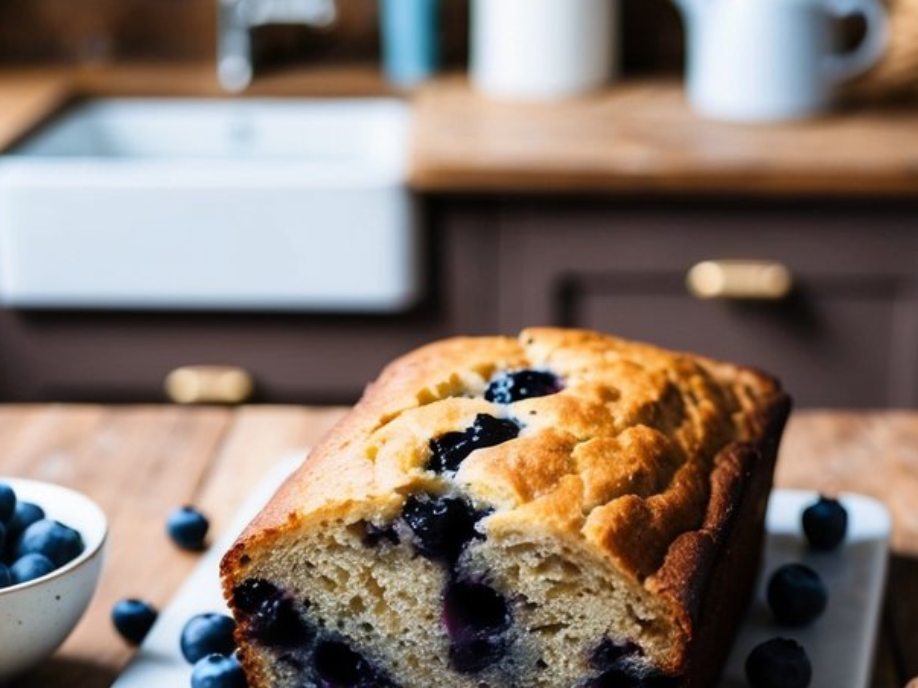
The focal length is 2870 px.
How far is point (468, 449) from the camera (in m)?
1.682
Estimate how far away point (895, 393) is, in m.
2.503
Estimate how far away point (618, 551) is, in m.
1.625
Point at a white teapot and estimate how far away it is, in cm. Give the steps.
Position in the image: (771, 38)
Edges: (685, 34), (885, 43)
Size in pixels = sqrt((885 - 685)^2 + (43 - 34)^2) = 200 px
True size ≈ 17.9 cm
Depth = focal length * true size / size in pixels = 2870 * 17.9 / 200 = 256.9 cm
